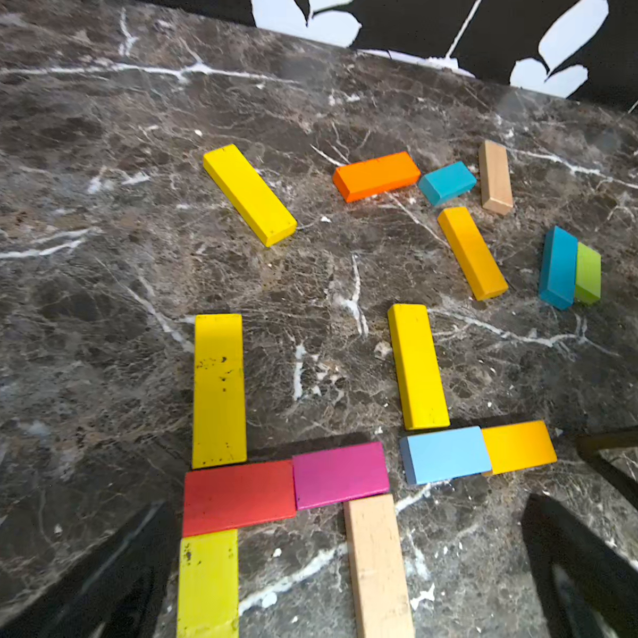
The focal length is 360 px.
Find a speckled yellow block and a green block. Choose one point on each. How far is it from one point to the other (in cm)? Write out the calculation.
Speckled yellow block: pixel (210, 581), depth ≈ 18.2 cm
Green block: pixel (589, 260), depth ≈ 38.7 cm
Offset in the image plane ≈ 37.9 cm
Depth offset = 38.7 - 18.2 = 20.5 cm
Distance = sqrt(offset in the image plane^2 + depth offset^2) = sqrt(37.9^2 + 20.5^2) = 43.1 cm
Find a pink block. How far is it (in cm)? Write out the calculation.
Pixel: (338, 475)
Opposite edges: (294, 483), (386, 467)
Span in pixels = sqrt((386 - 294)^2 + (483 - 467)^2) = 93 px
Real span ≈ 5.9 cm
Depth = focal length * real span / span in pixels = 360 * 5.9 / 93 = 22.8 cm
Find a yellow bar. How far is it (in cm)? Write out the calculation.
Pixel: (256, 202)
Opposite edges: (215, 150), (284, 237)
Span in pixels = sqrt((284 - 215)^2 + (237 - 150)^2) = 111 px
Real span ≈ 9.4 cm
Depth = focal length * real span / span in pixels = 360 * 9.4 / 111 = 30.5 cm
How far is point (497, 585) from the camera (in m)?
0.232
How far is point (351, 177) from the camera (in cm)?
33.7
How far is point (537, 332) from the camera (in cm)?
34.0
